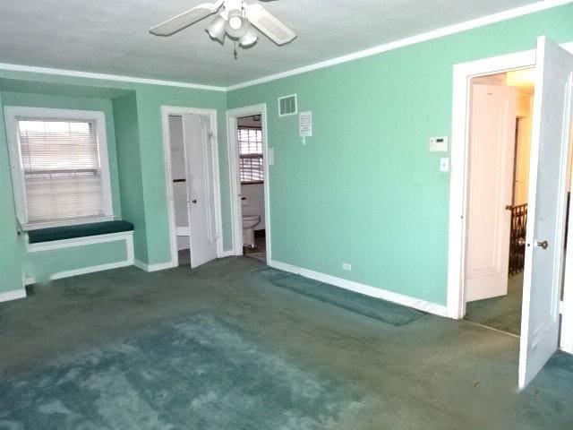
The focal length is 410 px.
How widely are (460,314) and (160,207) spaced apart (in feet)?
11.7

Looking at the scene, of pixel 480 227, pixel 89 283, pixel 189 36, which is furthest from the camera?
pixel 89 283

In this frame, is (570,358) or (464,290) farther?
(464,290)

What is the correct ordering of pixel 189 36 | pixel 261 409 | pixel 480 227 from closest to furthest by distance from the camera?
pixel 261 409 → pixel 189 36 → pixel 480 227

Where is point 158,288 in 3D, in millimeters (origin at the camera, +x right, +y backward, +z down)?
(-1398, -4414, 794)

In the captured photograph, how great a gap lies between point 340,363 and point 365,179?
1.80 metres

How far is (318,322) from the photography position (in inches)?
133

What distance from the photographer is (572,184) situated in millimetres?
2660

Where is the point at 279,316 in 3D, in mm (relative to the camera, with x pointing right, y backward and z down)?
(-58, -3523, 883)

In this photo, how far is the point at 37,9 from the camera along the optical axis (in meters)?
2.54

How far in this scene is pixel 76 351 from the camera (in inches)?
117

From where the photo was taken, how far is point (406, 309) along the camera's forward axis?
358 centimetres

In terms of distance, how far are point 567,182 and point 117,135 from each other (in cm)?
488

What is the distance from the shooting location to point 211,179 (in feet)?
17.9

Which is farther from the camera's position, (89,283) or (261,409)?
(89,283)

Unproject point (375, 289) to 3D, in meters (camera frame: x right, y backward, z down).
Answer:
(0.86, -3.93, 0.72)

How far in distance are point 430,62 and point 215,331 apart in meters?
2.76

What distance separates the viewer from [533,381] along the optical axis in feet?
7.97

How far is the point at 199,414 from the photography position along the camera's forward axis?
220cm

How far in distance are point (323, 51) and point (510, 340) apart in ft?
9.26

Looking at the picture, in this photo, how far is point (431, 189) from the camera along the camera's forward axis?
3361 mm

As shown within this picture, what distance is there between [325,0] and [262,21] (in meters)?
0.60

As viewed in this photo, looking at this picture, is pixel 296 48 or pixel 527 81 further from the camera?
pixel 527 81
